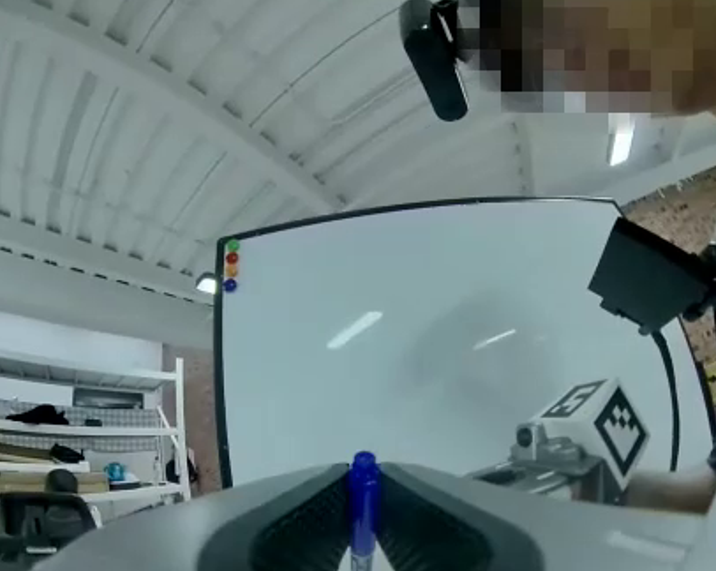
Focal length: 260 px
nearest pick (point 140,404, point 277,207): point 277,207
point 242,200 range from camera (feet): 5.9
depth at point 401,81 (feet): 4.4
